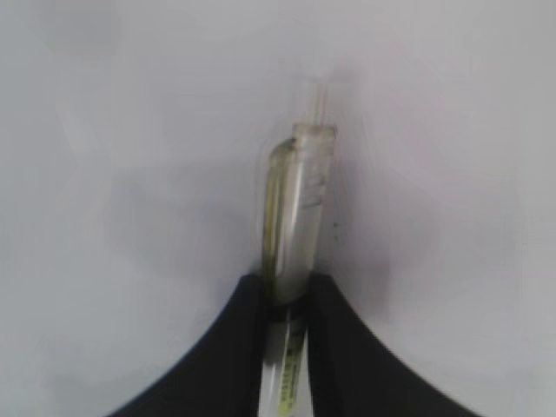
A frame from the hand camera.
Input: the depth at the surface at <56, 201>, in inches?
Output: It's about 4.5 inches away.
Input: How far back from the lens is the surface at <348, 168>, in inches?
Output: It's roughly 4.5 inches from the lens.
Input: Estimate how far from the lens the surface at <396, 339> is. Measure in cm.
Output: I'd say 12.7 centimeters.
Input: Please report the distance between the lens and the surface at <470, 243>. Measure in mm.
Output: Maybe 119 millimeters.
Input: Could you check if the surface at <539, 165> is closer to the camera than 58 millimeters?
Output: No
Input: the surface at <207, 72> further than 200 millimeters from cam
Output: No
